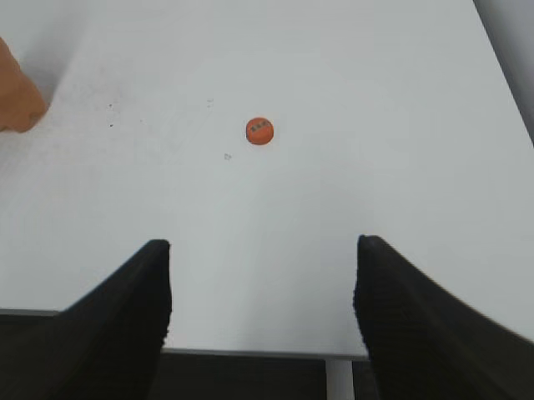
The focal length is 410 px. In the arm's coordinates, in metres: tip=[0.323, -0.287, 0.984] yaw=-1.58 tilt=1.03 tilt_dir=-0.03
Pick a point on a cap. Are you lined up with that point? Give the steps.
Cap: at (259, 130)
Spot straight below the gripper: (252, 389)
Offset right in the image ≈ 0.007 m
Offset up in the image ≈ 0.233 m
Image right, in the arm's axes = (cos(yaw), sin(yaw)) = (cos(-1.58), sin(-1.58)) = (-0.009, -1.000)
Image up, in the arm's axes = (-sin(yaw), cos(yaw)) = (1.000, -0.009)
Move = offset right · image right + offset up · image up = 0.007 · (-0.009, -1.000) + 0.233 · (1.000, -0.009) = (0.233, -0.009) m
New position = tip + move = (0.323, -0.287) + (0.233, -0.009) = (0.556, -0.296) m
Length of the move = √(0.233² + (-0.009)²) = 0.233 m
Lined up (within 0.02 m)? 0.233 ≥ 0.02, so no
